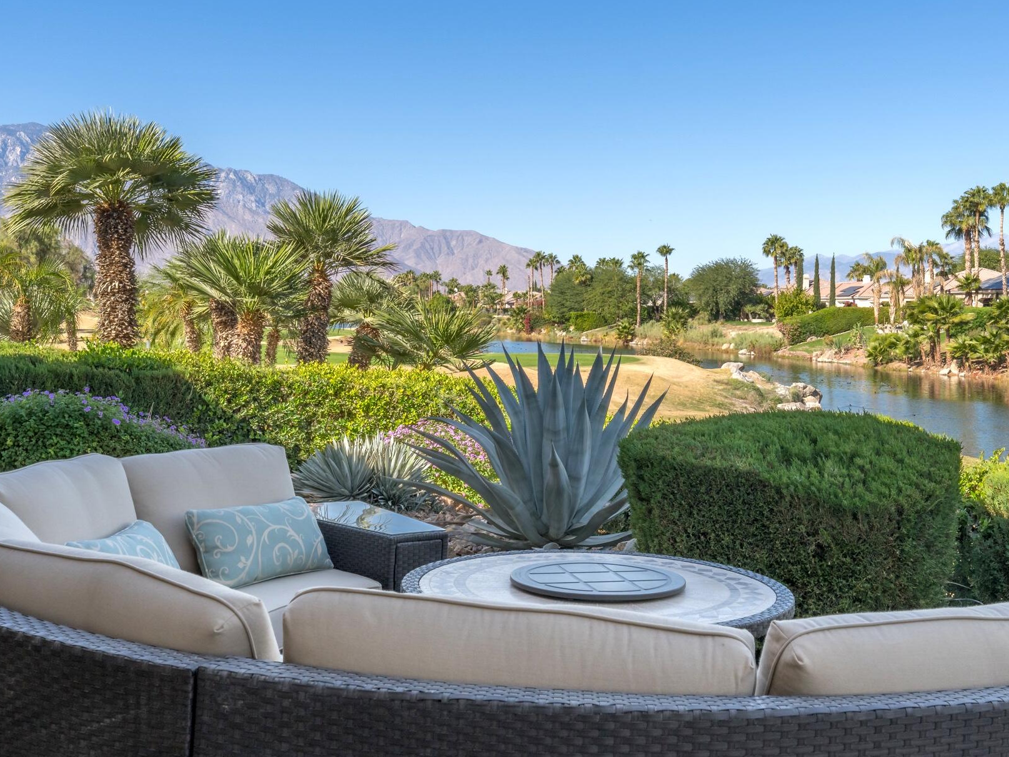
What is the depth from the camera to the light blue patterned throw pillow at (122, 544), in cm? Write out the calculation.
Edge pixels: (67, 543), (179, 565)
Actual span across the line of sight ≈ 31.8 cm
Span in pixels = √((179 − 67)² + (565 − 543)²) = 114 px
Focal length ≈ 970 px
Depth = focal length × actual span / span in pixels = 970 × 31.8 / 114 = 270.6 cm
